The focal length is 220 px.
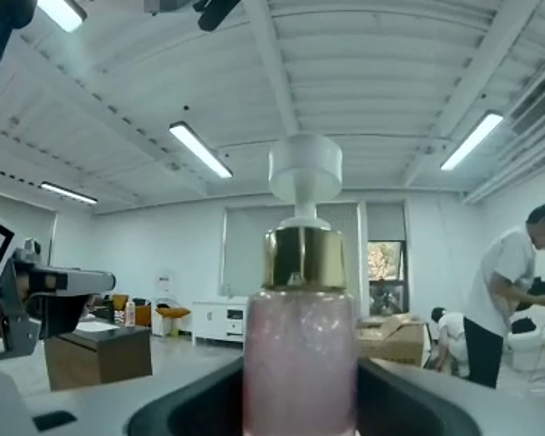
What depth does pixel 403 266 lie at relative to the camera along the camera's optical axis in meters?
3.462

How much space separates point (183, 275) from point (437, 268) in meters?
4.870

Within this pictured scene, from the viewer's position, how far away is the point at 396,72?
5.420 ft

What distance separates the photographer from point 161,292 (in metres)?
4.130

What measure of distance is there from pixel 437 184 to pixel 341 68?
282.4 cm

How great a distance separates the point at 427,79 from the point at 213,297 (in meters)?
4.477

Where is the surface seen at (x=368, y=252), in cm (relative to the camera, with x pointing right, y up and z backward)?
(176.1, -60.1, -369.2)

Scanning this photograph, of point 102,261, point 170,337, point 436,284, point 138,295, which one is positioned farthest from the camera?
point 102,261

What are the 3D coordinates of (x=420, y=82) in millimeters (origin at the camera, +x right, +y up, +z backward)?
(1340, 1351, -1674)

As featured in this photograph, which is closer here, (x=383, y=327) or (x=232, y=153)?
(x=383, y=327)

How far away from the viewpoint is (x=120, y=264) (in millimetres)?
4719

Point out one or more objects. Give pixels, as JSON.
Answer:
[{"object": "bottle", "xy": [298, 425]}]

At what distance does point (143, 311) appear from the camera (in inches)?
150.67

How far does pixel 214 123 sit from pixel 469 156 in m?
3.552

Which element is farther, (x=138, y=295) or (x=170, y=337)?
(x=138, y=295)

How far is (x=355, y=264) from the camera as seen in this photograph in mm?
3612

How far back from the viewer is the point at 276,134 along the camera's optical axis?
2770mm

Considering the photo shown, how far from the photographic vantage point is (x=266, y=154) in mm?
3228
